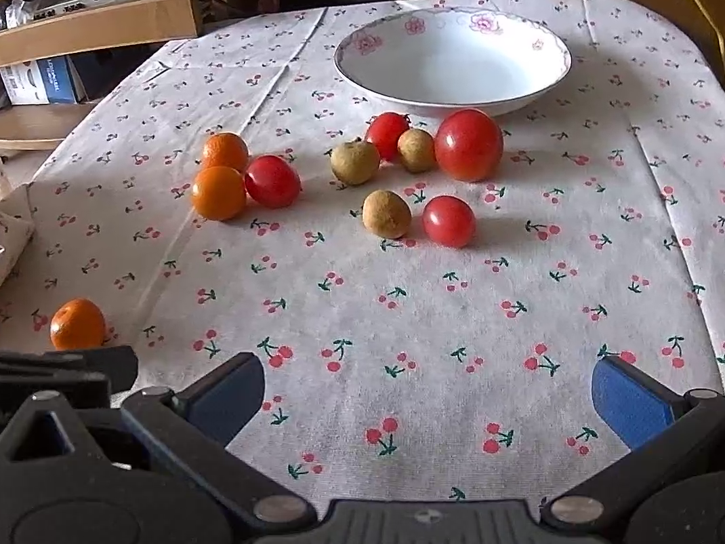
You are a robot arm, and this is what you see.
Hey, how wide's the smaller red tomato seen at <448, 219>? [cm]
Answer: approx. 3 cm
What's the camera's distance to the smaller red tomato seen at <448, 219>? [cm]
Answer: approx. 26 cm
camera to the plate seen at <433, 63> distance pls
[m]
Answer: approx. 0.41 m
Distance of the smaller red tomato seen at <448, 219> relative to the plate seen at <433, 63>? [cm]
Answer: approx. 21 cm
